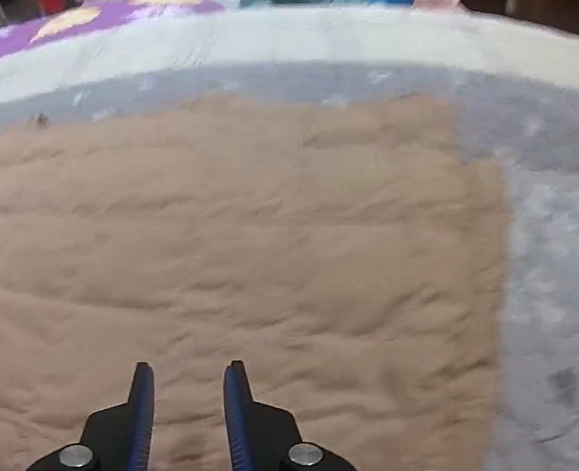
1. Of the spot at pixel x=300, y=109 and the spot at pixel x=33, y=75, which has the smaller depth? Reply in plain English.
The closer one is the spot at pixel x=300, y=109.
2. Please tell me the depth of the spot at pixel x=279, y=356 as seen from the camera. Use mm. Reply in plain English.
Close to 194 mm.
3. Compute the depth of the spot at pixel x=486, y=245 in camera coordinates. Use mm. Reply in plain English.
It's roughly 242 mm from the lens.
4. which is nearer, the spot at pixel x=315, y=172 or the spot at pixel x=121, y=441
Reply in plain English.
the spot at pixel x=121, y=441
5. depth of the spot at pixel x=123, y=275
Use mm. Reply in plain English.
I'd estimate 227 mm.
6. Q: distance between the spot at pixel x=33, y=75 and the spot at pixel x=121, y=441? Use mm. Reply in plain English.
Around 596 mm, point to point.
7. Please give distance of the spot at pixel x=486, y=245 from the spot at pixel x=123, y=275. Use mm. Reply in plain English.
The distance is about 217 mm.
